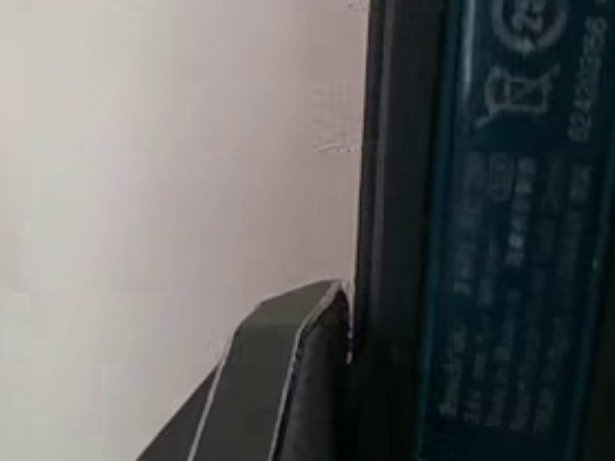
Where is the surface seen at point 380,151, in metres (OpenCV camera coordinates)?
(0.006, -0.006, 0.072)

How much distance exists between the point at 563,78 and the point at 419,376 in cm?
2.7

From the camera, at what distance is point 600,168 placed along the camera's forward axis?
0.202 ft

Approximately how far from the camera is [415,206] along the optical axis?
6.9 cm

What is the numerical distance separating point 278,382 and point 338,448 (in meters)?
0.015

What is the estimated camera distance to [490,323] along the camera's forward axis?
0.067 meters

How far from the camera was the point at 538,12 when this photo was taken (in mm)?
61

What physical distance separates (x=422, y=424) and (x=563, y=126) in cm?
2.8

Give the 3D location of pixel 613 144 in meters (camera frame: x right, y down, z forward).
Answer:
(0.023, -0.006, 0.061)

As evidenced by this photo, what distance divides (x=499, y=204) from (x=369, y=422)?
2.5 centimetres

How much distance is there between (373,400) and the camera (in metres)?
0.077

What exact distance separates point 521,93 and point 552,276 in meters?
0.014

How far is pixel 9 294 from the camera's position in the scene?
13.8 cm

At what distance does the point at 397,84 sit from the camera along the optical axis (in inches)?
2.70

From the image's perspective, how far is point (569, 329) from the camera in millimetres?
65

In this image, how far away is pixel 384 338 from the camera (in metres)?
0.075

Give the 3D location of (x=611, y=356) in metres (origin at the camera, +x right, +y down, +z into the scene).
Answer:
(0.024, 0.010, 0.066)
